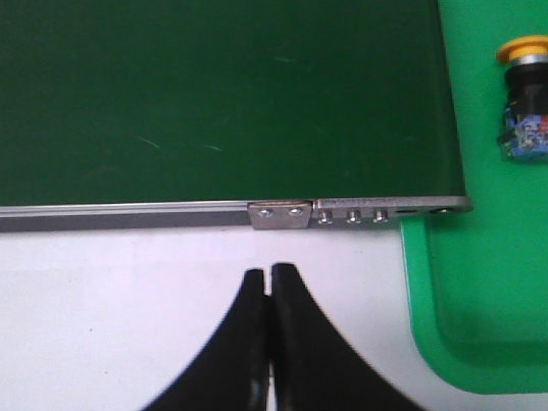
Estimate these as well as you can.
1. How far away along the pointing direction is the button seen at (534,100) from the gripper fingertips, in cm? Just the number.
20.5
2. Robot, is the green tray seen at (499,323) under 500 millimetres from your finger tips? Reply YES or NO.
YES
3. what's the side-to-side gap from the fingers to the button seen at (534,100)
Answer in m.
0.158 to the right
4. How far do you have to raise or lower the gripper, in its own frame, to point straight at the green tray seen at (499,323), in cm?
12.2 down
